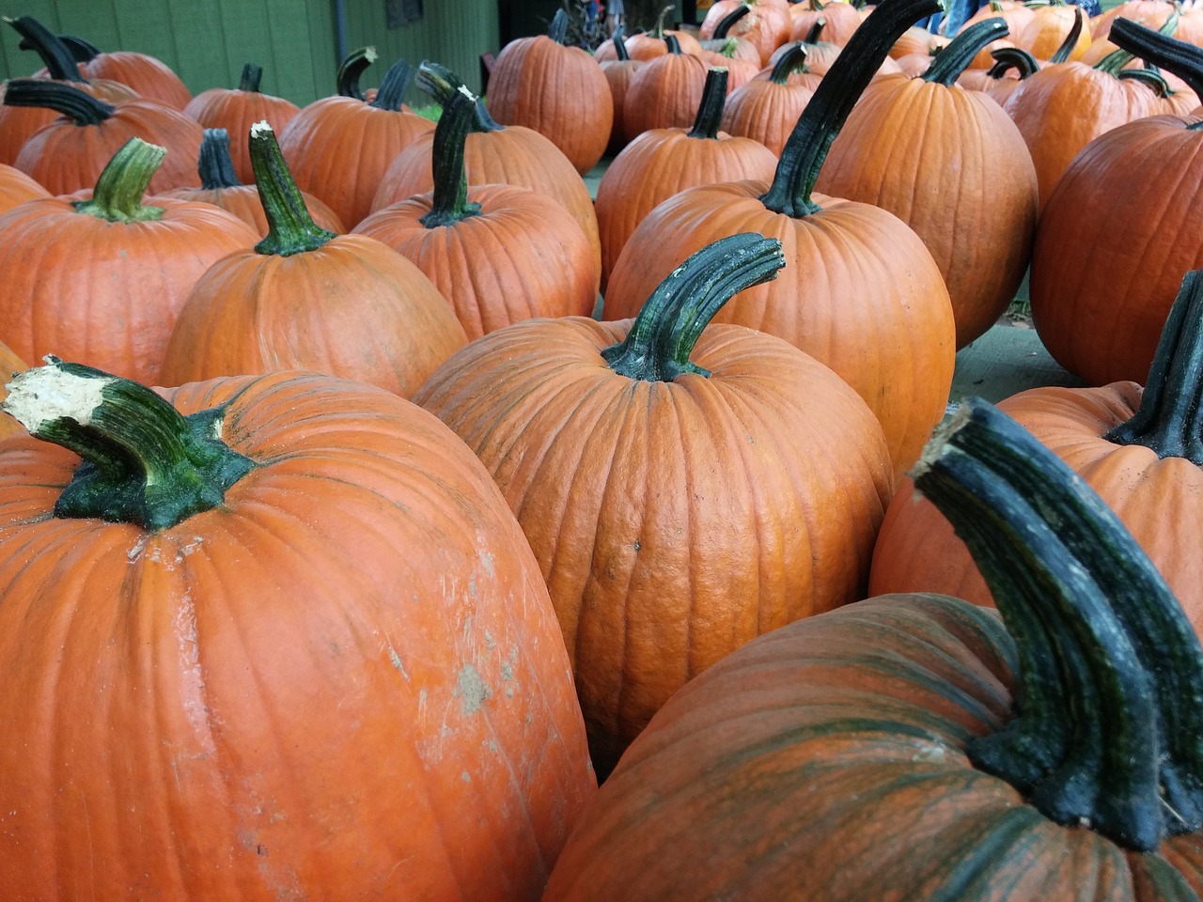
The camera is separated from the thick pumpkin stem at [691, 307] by 34.1 inches.
